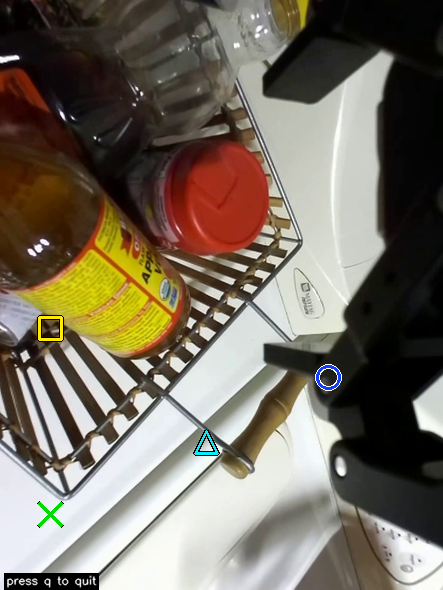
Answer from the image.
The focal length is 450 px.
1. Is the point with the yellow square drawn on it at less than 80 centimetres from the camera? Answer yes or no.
Yes.
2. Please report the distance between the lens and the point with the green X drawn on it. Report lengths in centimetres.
36.1
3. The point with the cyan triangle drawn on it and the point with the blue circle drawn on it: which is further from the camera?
point with the cyan triangle drawn on it
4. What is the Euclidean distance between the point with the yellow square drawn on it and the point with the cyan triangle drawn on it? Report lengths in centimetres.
21.4
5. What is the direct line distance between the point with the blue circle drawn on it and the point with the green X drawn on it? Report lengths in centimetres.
33.6
